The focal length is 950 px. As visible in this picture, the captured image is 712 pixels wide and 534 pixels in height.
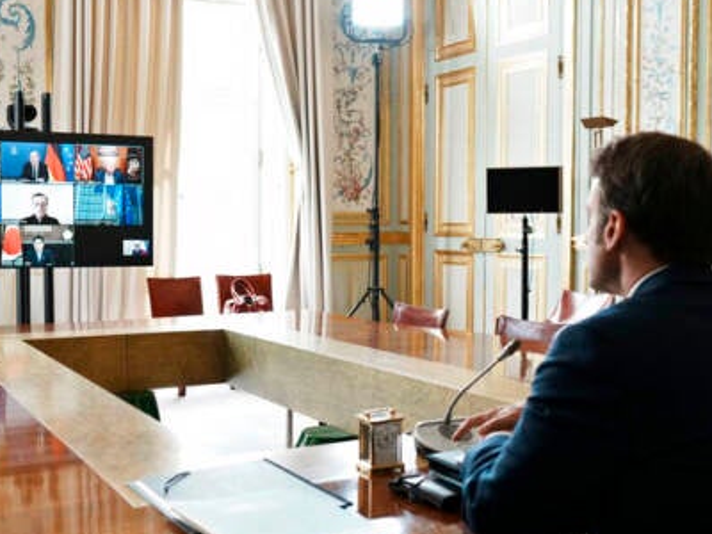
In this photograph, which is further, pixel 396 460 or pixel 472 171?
pixel 472 171

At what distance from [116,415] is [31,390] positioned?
1.30 feet

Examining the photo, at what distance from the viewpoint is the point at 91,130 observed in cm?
574

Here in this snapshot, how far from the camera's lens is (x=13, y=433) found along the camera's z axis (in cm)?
176

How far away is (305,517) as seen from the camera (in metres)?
1.22

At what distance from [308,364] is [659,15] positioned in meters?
3.05

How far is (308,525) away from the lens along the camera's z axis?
1.18 m

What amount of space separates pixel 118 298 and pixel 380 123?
90.6 inches

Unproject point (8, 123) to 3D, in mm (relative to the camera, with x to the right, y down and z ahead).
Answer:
(-2058, -845, 5543)

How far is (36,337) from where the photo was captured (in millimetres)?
3214

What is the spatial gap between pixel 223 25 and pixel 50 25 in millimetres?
1285

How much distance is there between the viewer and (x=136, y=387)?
3317mm

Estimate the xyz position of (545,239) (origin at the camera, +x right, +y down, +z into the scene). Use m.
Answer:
(1.12, -0.16, 5.67)

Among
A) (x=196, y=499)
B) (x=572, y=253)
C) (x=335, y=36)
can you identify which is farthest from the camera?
(x=335, y=36)

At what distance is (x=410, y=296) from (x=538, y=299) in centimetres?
133

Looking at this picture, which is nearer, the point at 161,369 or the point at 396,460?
the point at 396,460

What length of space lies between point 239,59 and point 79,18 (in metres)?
1.31

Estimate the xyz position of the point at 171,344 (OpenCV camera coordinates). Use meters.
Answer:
(-0.67, 0.28, 3.39)

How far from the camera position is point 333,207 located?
6785 millimetres

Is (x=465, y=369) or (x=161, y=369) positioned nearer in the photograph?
(x=465, y=369)

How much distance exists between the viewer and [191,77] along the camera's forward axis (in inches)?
256

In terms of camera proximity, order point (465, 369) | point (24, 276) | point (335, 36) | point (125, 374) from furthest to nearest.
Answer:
point (335, 36) > point (24, 276) > point (125, 374) > point (465, 369)

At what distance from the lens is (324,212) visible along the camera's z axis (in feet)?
21.5
